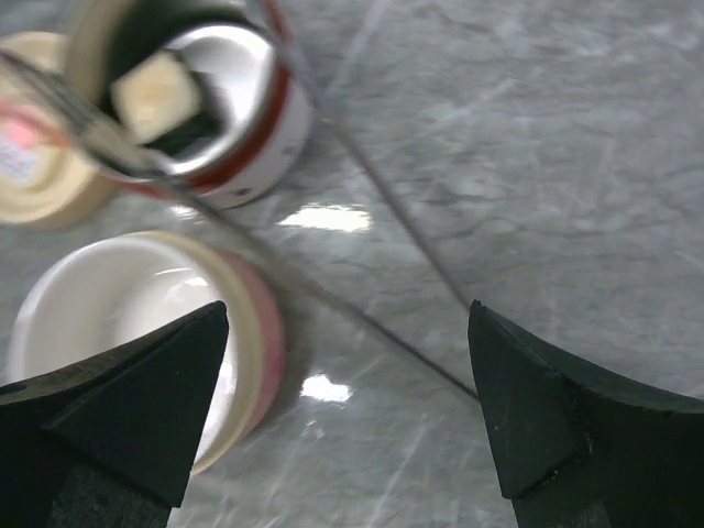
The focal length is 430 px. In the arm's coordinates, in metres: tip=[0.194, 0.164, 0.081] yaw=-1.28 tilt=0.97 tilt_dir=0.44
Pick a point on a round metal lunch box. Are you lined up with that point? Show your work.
Round metal lunch box: at (260, 133)
Going straight down, the gripper lands at: (382, 309)
Offset right in the image ≈ -0.046 m
Offset up in the image ≈ 0.076 m
Image right, in the arm's axes = (cos(yaw), sin(yaw)) = (cos(-1.28), sin(-1.28)) = (0.287, -0.958)
Image up, in the arm's axes = (-sin(yaw), cos(yaw)) = (0.958, 0.287)
Move = offset right × image right + offset up × image up = -0.046 × (0.287, -0.958) + 0.076 × (0.958, 0.287) = (0.060, 0.066) m
New position = tip + move = (0.194, 0.164) + (0.060, 0.066) = (0.254, 0.230) m
Length of the move = √(0.060² + 0.066²) = 0.089 m
Lined up (within 0.02 m)? 0.089 ≥ 0.02, so no
